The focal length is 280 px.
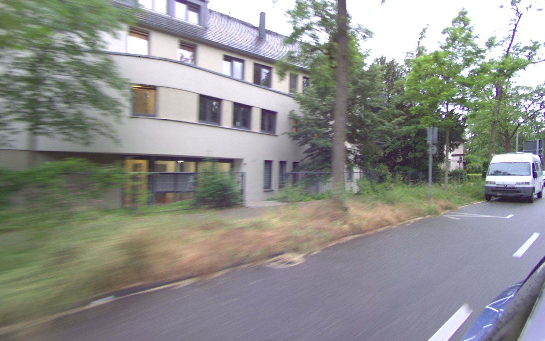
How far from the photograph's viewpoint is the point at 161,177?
1400 centimetres

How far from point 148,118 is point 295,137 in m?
7.73

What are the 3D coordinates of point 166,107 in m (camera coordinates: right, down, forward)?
(-4.47, -2.50, 12.27)

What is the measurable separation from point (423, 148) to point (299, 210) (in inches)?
683

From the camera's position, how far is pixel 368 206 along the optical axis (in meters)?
9.35

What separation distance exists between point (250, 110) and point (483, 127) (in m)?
23.4

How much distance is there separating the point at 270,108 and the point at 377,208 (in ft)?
30.8

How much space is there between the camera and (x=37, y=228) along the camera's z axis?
21.1ft

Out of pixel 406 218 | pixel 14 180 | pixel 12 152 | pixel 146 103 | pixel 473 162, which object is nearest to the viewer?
pixel 14 180

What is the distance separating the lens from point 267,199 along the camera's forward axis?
541 inches

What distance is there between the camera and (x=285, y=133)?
57.2 ft

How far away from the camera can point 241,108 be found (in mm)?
17713

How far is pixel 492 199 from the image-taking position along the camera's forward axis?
14842mm

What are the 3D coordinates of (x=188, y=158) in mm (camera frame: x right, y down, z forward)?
(-4215, -429, 14683)

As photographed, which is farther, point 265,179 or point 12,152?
point 265,179

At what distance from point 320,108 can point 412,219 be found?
7.45 metres

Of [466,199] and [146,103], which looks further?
[146,103]

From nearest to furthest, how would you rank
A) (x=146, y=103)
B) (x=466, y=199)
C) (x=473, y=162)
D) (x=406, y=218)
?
(x=406, y=218) → (x=466, y=199) → (x=146, y=103) → (x=473, y=162)

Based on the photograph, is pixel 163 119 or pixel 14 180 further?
pixel 163 119

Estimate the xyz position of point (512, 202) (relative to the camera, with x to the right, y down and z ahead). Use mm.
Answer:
(11532, 1620, 13333)

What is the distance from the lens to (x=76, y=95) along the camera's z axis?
942 cm

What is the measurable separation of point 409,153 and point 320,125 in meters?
14.8

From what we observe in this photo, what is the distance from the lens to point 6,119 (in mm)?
9214
